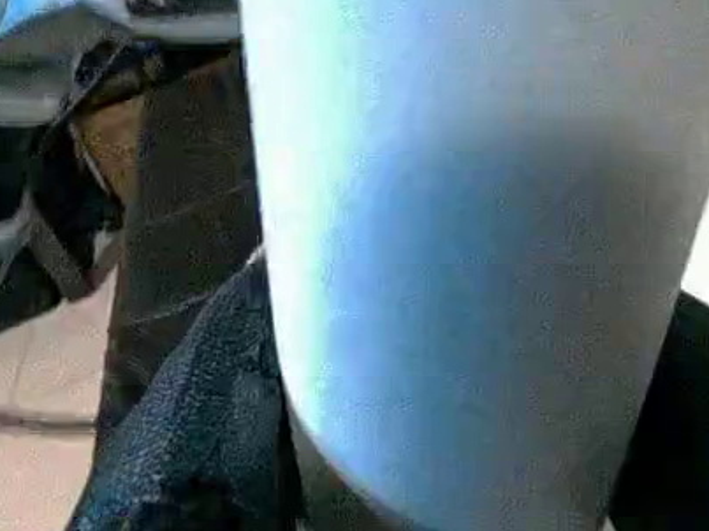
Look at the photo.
the depth at point (695, 373)? Roughly is fine.
7 centimeters
depth of point (224, 375)
Roughly is fine.
7 centimeters
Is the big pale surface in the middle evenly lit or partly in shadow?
Partly in shadow
Which one is more in the foreground, the point at pixel (509, 136) or point (222, 463)?
the point at pixel (509, 136)
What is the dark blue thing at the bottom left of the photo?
Something covered in textured dark blue fabric
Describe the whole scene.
A large, smooth, pale surface with a bluish sheen and a rounded lower edge fills much of the view, very close to the camera. To its left are dark blue textured fabric, a dark brown band and a jumble of dark and grey items above a pale floor. The picture is blurry, and a black area shows at the lower right.
